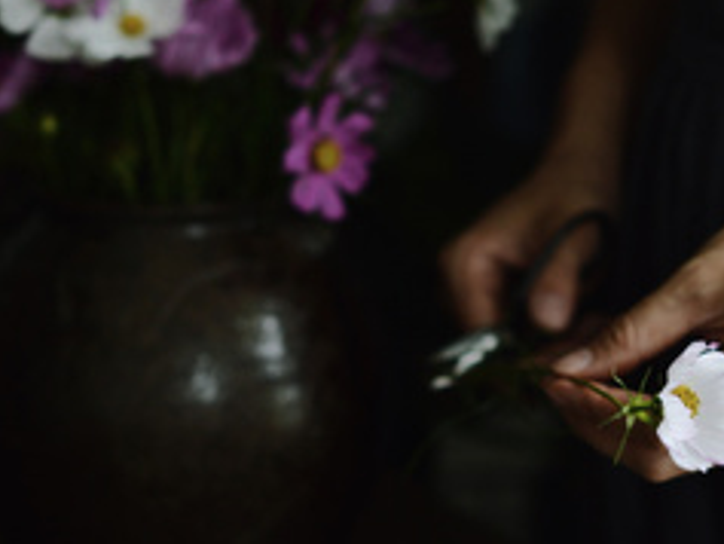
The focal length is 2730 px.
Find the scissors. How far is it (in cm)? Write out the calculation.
Position in the image: (514, 322)
Edges: (438, 389), (606, 215)
Apparent span = √((606 − 438)² + (389 − 215)²) = 242 px
Physical span ≈ 12.0 cm
Depth = focal length × physical span ÷ apparent span = 2730 × 12.0 ÷ 242 = 135.4 cm
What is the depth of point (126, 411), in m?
1.416
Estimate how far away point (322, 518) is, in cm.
148.8
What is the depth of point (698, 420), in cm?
108.5
